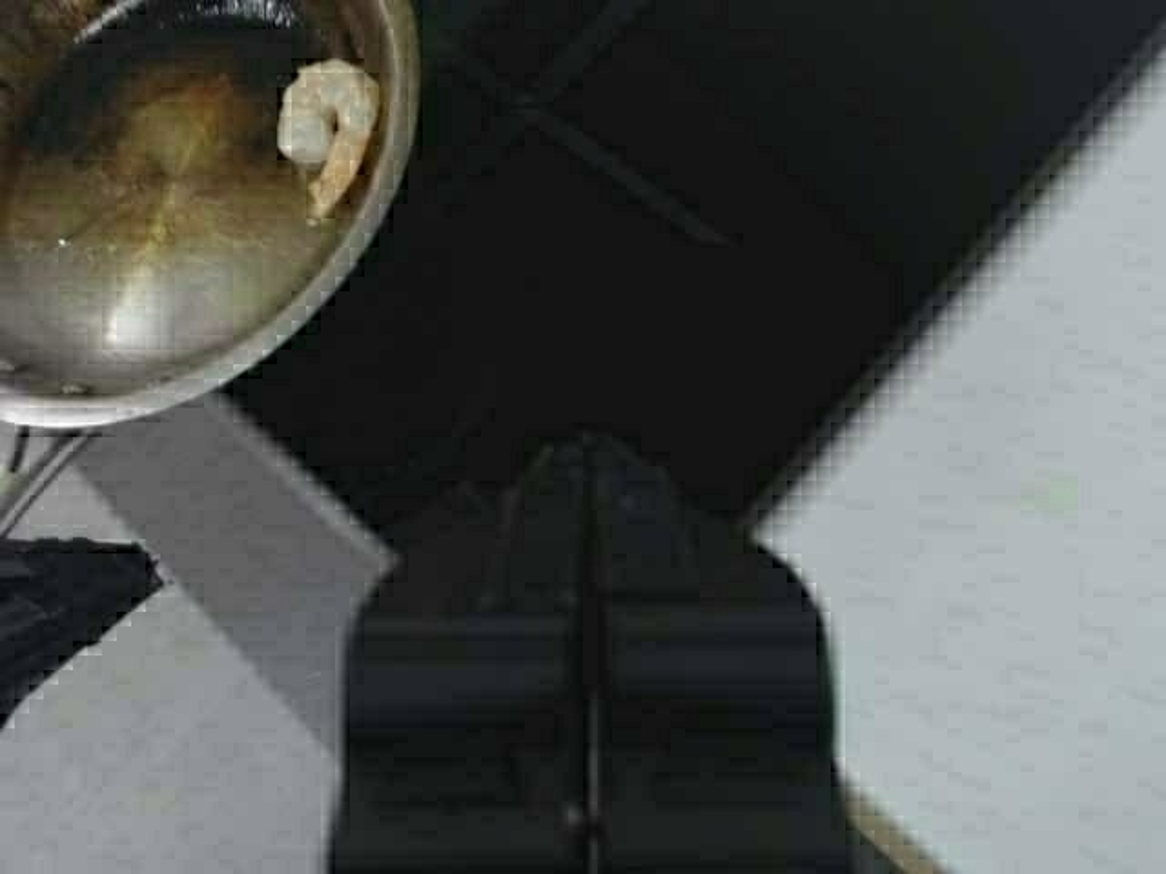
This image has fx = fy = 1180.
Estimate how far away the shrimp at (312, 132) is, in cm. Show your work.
True size ≈ 3.2 cm
Edges: (279, 121), (366, 151)
Size in pixels = √((366 - 279)² + (151 - 121)²) = 92 px
Depth = focal length × true size / size in pixels = 1180 × 3.2 / 92 = 41.0 cm
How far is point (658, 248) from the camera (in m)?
0.452
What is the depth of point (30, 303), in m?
0.388
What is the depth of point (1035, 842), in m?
0.360
